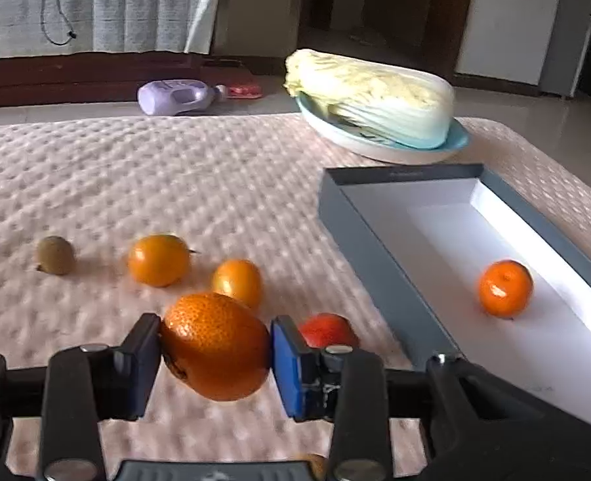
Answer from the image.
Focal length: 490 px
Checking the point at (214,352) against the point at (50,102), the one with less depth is the point at (214,352).
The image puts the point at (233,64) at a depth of 79.2 in.
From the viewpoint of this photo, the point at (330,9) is 130.2 in away.
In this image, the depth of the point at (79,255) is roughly 12.1 in.
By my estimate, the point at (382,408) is 3.2 in from the camera.
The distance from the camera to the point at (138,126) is 18.9 in.
